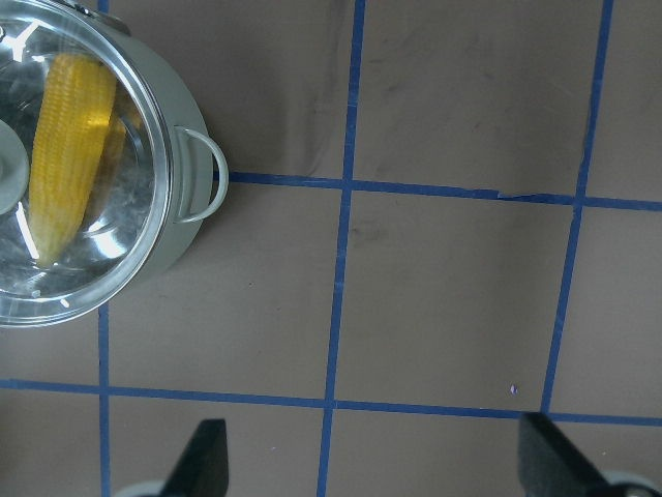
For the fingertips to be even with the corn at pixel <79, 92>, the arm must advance 0.230 m.
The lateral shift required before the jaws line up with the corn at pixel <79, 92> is 0.212 m left.
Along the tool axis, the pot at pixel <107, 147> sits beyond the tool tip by 0.263 m.
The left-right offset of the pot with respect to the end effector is 0.207 m left.
